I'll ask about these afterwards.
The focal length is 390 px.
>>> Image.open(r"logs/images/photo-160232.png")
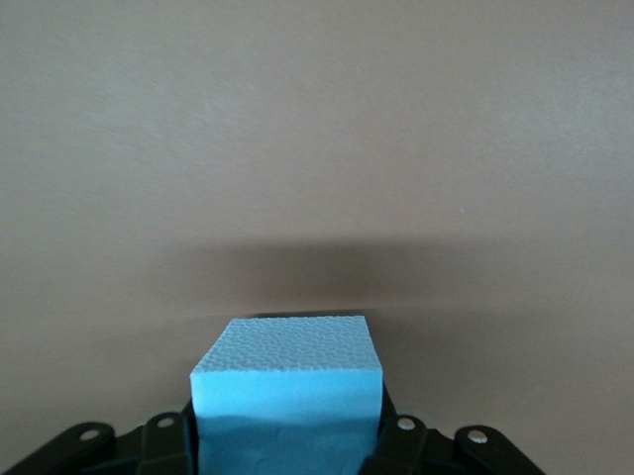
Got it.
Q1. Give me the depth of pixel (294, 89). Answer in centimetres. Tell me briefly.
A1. The camera sees pixel (294, 89) at a depth of 18.2 centimetres.

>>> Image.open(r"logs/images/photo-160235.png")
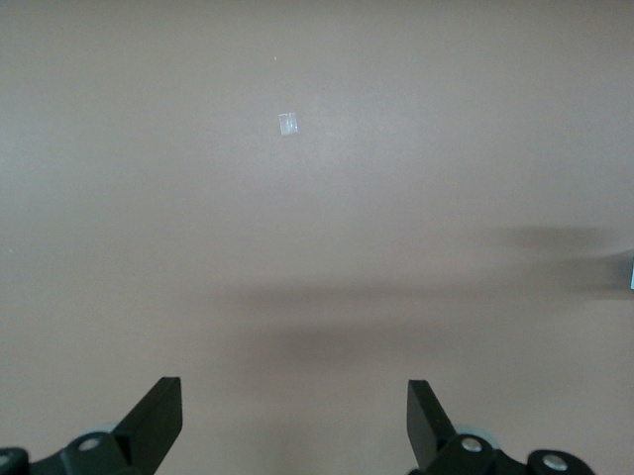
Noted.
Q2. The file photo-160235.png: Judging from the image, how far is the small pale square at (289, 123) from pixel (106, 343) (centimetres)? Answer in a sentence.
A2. From the small pale square at (289, 123) to pixel (106, 343) it is 45.5 centimetres.

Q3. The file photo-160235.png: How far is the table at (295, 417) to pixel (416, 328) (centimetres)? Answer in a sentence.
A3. Between the table at (295, 417) and pixel (416, 328), the distance is 24.2 centimetres.

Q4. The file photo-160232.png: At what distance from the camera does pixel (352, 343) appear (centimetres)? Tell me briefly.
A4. Pixel (352, 343) sits 14.6 centimetres from the camera.

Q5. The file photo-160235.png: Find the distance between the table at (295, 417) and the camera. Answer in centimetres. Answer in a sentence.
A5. The image puts the table at (295, 417) at a depth of 61.7 centimetres.

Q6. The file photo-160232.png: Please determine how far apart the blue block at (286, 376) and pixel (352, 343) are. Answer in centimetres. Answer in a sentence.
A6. The 3D distance between the blue block at (286, 376) and pixel (352, 343) comes to 3.3 centimetres.

